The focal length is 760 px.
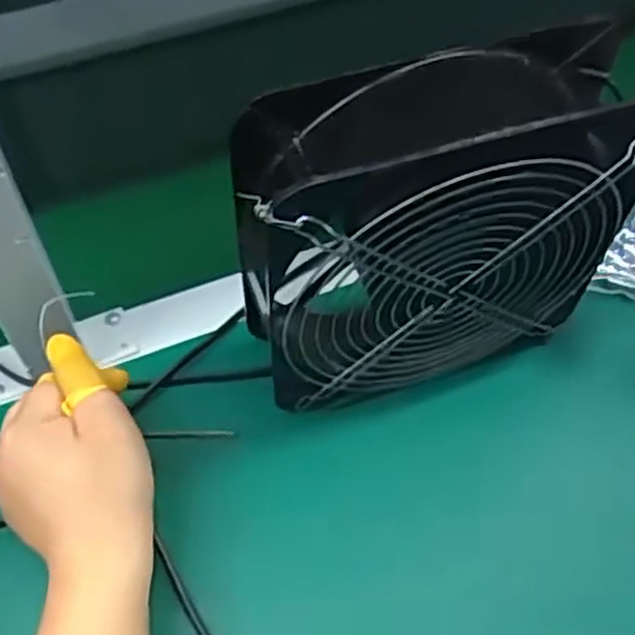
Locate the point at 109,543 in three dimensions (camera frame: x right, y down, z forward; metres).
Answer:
(-0.104, 0.113, 0.371)

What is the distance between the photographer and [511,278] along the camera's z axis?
41.9 centimetres

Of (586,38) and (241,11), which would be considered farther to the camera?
(241,11)

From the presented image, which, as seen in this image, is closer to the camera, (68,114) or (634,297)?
(634,297)

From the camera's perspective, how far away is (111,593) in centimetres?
36.6

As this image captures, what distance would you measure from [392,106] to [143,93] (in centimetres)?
44.6

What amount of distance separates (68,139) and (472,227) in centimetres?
51.2

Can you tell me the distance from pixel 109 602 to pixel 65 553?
0.032 meters

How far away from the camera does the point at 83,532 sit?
1.206ft

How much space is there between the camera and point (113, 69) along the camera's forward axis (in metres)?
0.712

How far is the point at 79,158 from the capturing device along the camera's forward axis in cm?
76.4

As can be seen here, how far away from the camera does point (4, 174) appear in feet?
1.182

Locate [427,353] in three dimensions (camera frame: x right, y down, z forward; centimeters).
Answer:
(6.7, 2.2, 46.1)

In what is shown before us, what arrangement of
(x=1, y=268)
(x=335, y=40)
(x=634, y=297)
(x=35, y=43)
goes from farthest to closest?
(x=335, y=40) → (x=35, y=43) → (x=634, y=297) → (x=1, y=268)

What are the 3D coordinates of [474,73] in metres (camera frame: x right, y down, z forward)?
(0.073, -0.112, 0.361)

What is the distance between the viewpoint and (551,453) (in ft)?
1.565

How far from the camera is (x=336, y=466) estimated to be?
471 mm

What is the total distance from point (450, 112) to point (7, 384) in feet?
1.044

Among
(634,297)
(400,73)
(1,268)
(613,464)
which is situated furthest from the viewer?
(634,297)

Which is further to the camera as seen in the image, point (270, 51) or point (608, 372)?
point (270, 51)

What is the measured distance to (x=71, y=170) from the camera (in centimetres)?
76.8

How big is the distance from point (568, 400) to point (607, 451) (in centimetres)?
4.0

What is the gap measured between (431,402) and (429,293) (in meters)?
0.110
